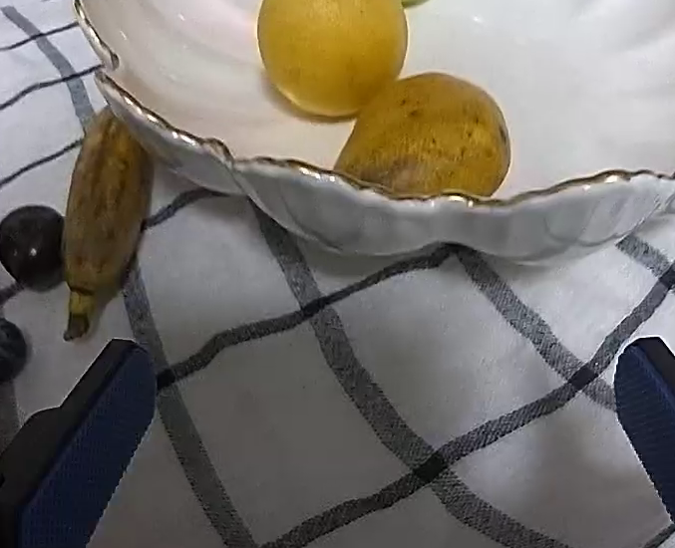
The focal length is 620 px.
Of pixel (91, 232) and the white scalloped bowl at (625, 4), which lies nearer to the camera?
Pixel (91, 232)
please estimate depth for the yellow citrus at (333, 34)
Roughly 18.5 cm
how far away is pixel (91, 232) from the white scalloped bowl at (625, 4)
Roughly 26.0 cm
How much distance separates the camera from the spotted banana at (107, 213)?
Roughly 18.2 cm
